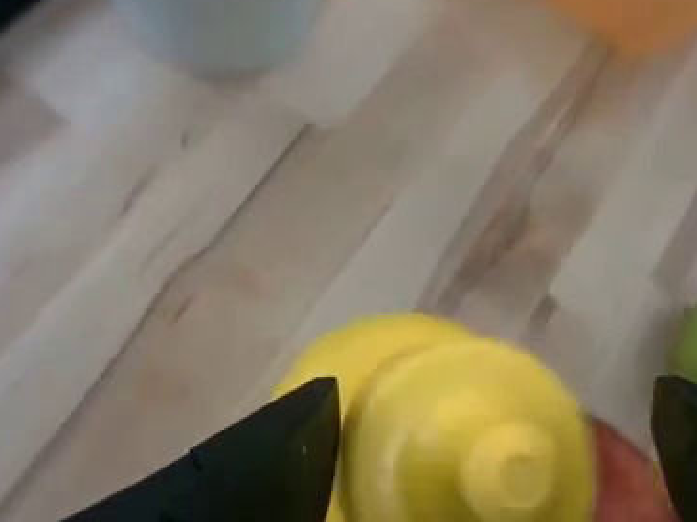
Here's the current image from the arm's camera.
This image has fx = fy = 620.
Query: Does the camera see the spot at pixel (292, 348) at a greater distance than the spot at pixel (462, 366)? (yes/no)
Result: Yes
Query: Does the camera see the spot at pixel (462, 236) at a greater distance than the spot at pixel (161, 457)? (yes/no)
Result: Yes
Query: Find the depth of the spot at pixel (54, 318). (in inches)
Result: Approximately 10.9 inches
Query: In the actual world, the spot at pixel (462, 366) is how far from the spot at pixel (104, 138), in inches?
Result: Approximately 9.6 inches
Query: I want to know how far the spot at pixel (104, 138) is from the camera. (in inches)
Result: Approximately 11.8 inches
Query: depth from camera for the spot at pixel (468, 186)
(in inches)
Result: Approximately 12.4 inches
